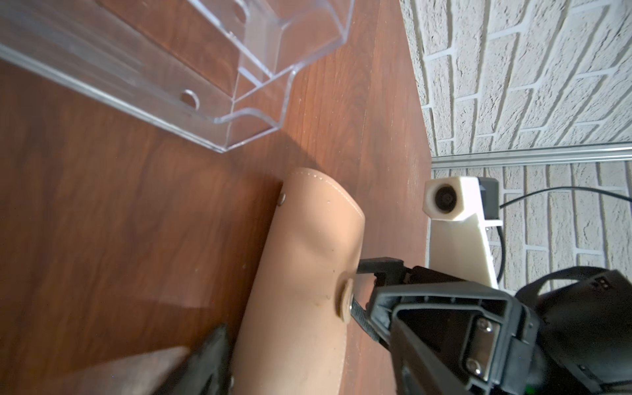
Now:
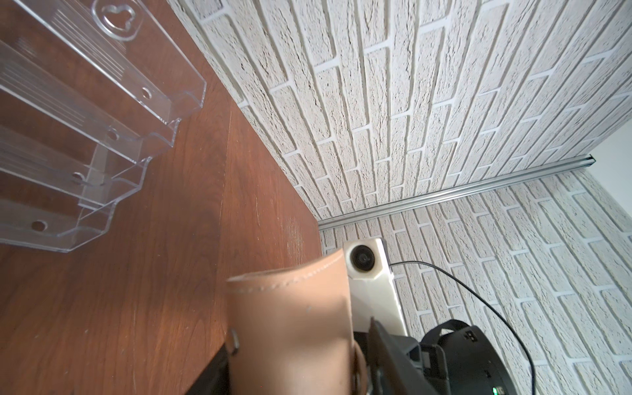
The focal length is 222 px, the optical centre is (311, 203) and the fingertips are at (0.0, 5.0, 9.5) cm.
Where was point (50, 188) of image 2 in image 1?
[208, 22]
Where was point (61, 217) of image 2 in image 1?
[214, 90]
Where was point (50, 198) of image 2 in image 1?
[204, 47]
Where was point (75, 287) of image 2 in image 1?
[233, 206]
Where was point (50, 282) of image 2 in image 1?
[206, 194]
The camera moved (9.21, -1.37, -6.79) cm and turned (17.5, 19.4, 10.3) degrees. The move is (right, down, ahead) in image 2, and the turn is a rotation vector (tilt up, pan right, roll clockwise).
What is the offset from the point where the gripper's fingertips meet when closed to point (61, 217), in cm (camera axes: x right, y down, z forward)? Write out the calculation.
Same point in image 1: (214, 90)
Lens distortion: small
With the camera's turn undone = (214, 90) rotated by (-17.5, -19.4, -10.3) degrees = (104, 177)
Parallax in x = 104 - 61 = 43 px
Pixels from centre = 104 - 311 = -207 px
Depth = (focal length * move right - pixels from centre * move ahead) / parallax = (222 * 9.21 - (-207) * (-6.79)) / 43 = (2044.62 - 1405.53) / 43 = 639.09 / 43 = 14.9 cm
Right of the camera = (x - centre x) * depth / focal length = (61 - 311) * 14.9 / 222 = -16.8 cm
Down from the camera = (y - centre y) * depth / focal length = (217 - 203) * 14.9 / 222 = 0.9 cm
Offset = (right, down, depth) - fingertips = (-16.8, 0.9, 14.9) - (0.0, 5.0, 9.5) = (-16.8, -4.1, 5.4) cm
Between the fingers? no
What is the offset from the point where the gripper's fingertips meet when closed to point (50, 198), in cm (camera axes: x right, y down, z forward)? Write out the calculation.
Same point in image 1: (204, 47)
Lens distortion: small, but non-square pixels can throw off triangulation
Depth ~ 14.4 cm
Right of the camera = (x - centre x) * depth / focal length = (50 - 311) * 14.4 / 222 = -16.9 cm
Down from the camera = (y - centre y) * depth / focal length = (198 - 203) * 14.4 / 222 = -0.3 cm
Offset = (right, down, depth) - fingertips = (-16.9, -0.3, 14.4) - (0.0, 5.0, 9.5) = (-16.9, -5.3, 4.9) cm
Between the fingers? no
